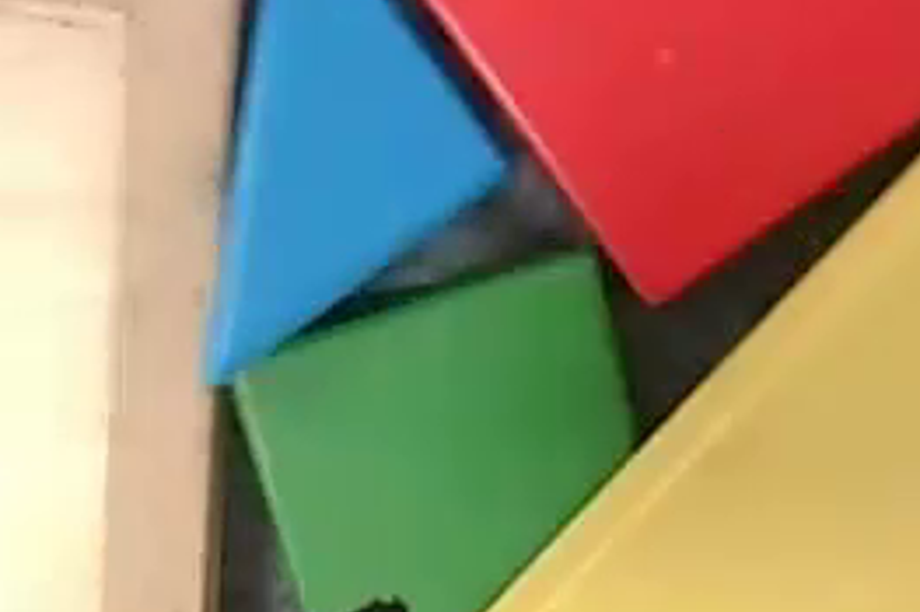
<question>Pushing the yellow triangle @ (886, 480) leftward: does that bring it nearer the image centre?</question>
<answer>Yes</answer>
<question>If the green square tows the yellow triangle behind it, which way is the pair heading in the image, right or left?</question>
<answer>Left</answer>
